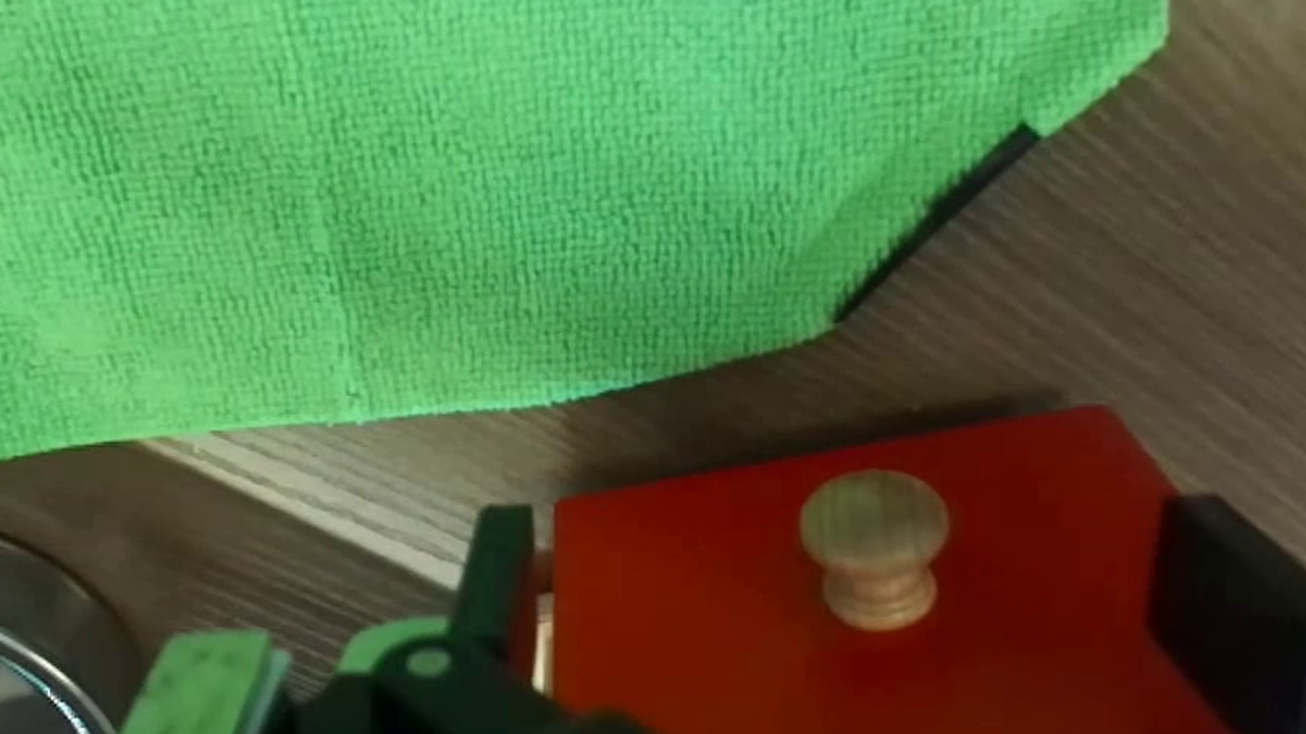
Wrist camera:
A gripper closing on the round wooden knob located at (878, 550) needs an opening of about 0.8 in.
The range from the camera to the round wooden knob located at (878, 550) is 6.9 in.
